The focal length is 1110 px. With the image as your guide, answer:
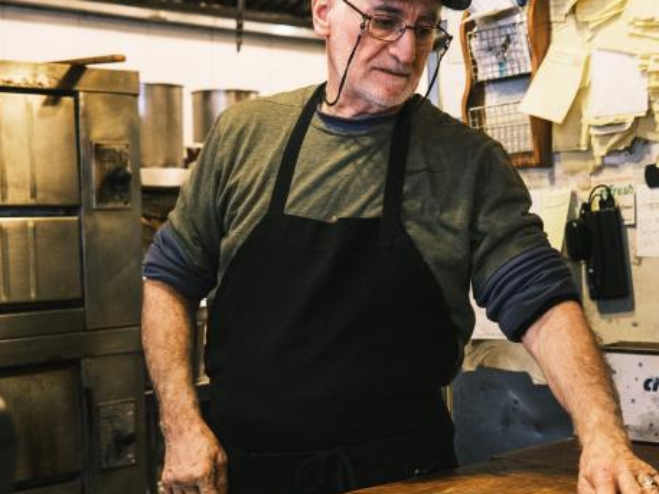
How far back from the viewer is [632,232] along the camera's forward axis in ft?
9.26

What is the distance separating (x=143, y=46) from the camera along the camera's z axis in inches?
184

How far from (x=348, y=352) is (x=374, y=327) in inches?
2.8

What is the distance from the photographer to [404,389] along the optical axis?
2.18 m

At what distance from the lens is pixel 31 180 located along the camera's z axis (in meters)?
2.97

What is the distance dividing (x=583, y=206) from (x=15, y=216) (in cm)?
149

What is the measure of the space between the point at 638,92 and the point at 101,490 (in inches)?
70.2

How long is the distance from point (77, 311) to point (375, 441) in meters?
1.22

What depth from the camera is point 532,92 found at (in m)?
2.93

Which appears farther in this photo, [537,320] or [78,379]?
[78,379]

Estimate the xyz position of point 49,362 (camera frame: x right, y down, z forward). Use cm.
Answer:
(-74, 31, 301)

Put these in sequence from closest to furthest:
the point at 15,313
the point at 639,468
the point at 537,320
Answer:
1. the point at 639,468
2. the point at 537,320
3. the point at 15,313

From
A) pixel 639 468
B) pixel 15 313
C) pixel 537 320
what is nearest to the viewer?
pixel 639 468

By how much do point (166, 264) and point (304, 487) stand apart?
606mm

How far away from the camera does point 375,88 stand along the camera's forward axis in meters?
2.26

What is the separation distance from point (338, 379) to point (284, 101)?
0.64 m

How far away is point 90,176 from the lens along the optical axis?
3.08 meters

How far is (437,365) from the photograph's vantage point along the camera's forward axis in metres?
2.24

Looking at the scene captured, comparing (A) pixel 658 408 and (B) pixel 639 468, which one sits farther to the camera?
(A) pixel 658 408

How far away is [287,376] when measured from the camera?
217cm

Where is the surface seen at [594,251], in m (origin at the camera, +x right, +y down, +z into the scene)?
(0.69, 0.01, 2.85)

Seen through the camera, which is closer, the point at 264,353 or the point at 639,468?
the point at 639,468

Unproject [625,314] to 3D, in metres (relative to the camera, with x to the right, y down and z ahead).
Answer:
(0.77, 0.18, 2.85)
